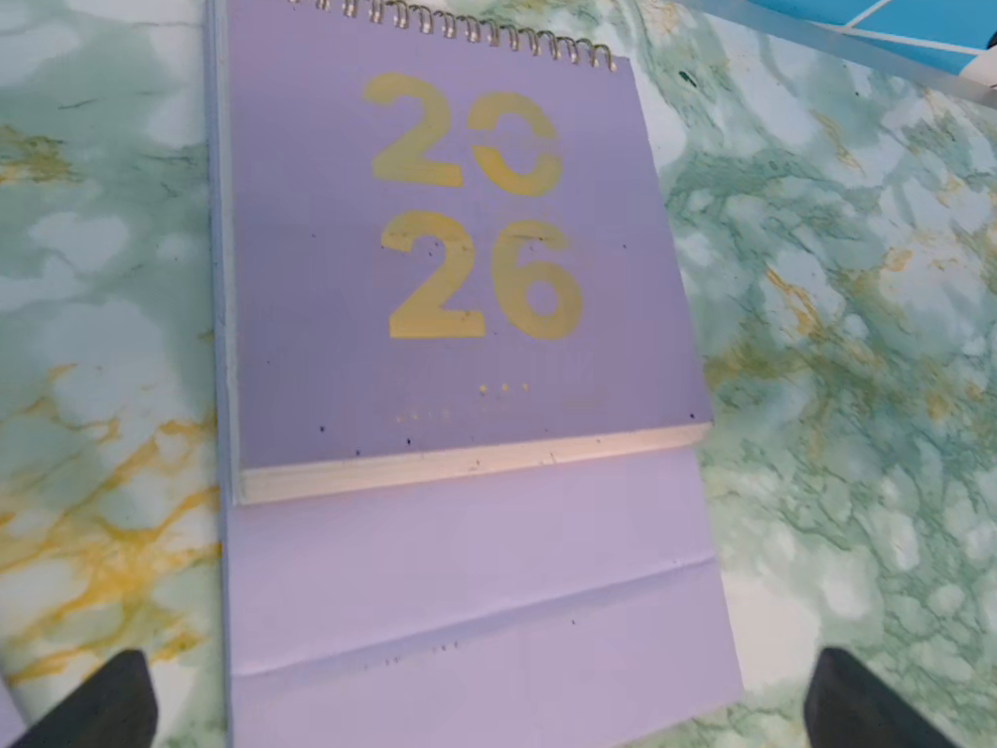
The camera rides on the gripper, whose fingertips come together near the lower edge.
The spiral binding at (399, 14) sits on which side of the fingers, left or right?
Left
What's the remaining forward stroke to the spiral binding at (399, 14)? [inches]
~6.8 inches
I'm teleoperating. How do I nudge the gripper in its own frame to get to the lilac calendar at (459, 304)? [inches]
Left 0.1 inches, up 0.0 inches, forward 4.4 inches
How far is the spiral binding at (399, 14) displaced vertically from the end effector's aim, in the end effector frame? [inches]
Up 2.7 inches
